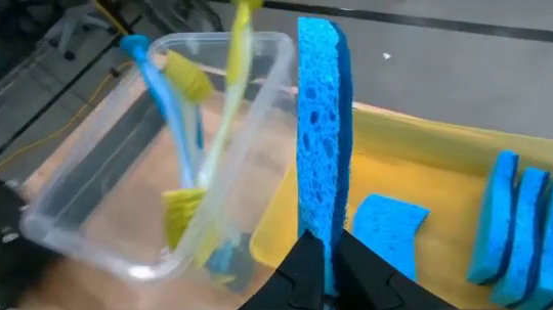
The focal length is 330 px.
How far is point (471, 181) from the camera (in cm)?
34.8
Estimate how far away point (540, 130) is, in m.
1.25
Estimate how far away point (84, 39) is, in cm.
262.7
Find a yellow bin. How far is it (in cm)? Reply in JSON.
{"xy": [422, 160], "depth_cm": 37.1}
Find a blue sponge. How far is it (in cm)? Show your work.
Position in the image: (388, 219)
Opposite edges: (353, 225), (413, 242)
Size in the image = √((413 − 353)² + (242 − 225)²) = 62 px
Physical size ≈ 5.9 cm
Distance = focal length × physical size ÷ size in the image = 330 × 5.9 ÷ 62 = 31.4 cm
